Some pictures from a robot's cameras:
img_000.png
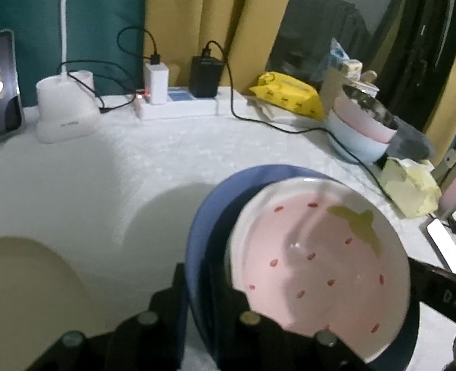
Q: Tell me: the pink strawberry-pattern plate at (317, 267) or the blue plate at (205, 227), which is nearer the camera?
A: blue plate
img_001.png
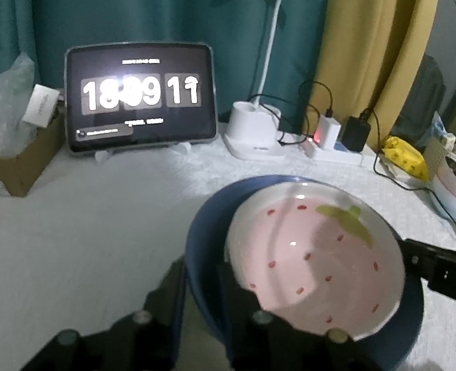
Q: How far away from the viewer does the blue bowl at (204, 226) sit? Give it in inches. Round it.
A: 6
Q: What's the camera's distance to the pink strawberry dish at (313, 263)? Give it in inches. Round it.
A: 7
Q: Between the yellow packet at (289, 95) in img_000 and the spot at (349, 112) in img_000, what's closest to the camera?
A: spot at (349, 112) in img_000
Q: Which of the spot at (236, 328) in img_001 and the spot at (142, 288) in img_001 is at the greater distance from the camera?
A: spot at (142, 288) in img_001
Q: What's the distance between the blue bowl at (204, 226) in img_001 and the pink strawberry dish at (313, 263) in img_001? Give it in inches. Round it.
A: 4
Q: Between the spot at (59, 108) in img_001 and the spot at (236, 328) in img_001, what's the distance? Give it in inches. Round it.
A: 15
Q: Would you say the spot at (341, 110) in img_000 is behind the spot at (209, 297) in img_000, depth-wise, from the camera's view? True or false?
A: True
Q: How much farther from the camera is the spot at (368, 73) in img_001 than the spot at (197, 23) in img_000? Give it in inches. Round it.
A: 4
